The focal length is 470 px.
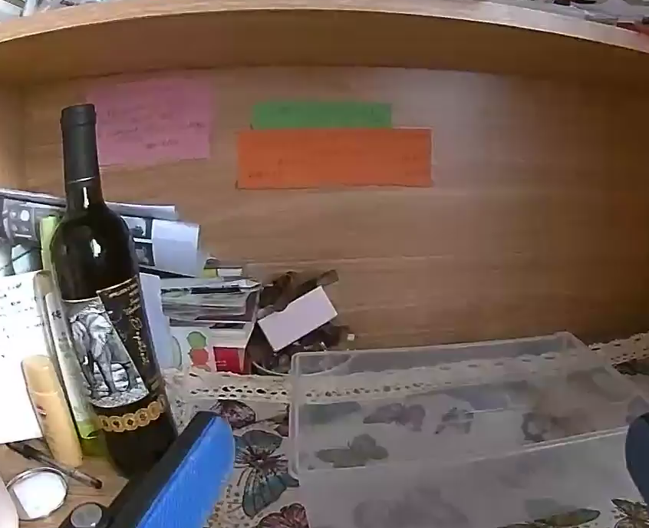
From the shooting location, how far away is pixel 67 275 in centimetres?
30.0

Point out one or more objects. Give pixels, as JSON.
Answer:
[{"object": "clear plastic box", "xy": [462, 399]}]

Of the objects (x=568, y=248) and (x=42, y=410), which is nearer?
(x=42, y=410)

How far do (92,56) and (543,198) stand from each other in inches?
19.45

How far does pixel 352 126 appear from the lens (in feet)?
1.55

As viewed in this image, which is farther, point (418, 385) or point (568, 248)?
point (568, 248)

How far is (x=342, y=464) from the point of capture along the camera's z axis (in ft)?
1.13

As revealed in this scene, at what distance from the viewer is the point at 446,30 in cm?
28.7

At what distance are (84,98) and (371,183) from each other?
1.093ft

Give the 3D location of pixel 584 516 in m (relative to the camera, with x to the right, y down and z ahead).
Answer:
(0.171, 0.177, 0.253)

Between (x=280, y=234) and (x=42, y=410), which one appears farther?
(x=280, y=234)

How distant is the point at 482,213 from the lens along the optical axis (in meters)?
0.51

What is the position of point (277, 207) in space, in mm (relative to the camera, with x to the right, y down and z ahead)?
(-50, -58, 491)

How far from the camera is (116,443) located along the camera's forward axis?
0.33 metres

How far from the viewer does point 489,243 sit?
514 mm

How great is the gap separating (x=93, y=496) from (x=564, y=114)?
0.62 m

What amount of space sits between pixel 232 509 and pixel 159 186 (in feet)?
1.06

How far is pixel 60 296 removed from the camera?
0.30m
